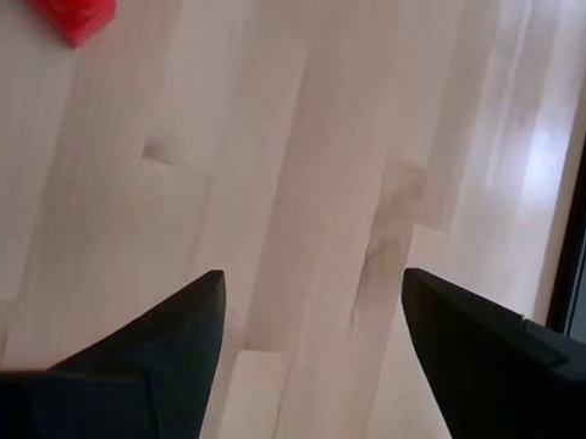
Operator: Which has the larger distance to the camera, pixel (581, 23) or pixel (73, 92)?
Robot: pixel (581, 23)
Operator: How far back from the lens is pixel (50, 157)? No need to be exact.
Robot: 22 centimeters
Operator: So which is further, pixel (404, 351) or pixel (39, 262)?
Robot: pixel (404, 351)
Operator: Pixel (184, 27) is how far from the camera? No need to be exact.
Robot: 25 centimeters
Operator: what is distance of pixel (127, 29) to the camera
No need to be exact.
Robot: 23 centimeters
